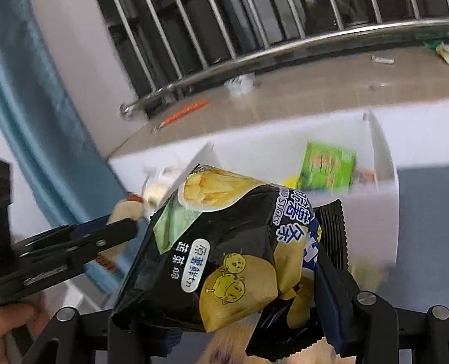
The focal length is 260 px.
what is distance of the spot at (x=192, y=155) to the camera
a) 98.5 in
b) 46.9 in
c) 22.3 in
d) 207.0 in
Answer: c
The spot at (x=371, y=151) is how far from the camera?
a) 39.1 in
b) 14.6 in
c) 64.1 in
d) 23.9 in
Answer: b
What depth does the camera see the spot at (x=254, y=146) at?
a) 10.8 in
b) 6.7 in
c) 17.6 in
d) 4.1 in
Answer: c
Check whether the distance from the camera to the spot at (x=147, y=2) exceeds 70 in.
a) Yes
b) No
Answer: b
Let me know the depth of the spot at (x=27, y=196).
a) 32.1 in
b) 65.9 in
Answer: a
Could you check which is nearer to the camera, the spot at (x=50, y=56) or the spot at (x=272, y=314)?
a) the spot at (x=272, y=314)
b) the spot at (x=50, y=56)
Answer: a
